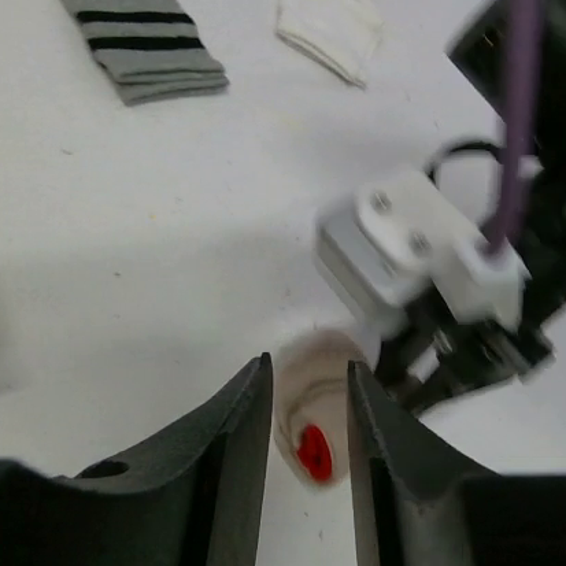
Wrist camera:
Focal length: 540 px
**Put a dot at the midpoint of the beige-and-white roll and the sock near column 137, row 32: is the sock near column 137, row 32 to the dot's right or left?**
left

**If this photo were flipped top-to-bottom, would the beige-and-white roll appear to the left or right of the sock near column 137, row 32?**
right

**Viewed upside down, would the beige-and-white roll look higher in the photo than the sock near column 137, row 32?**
yes

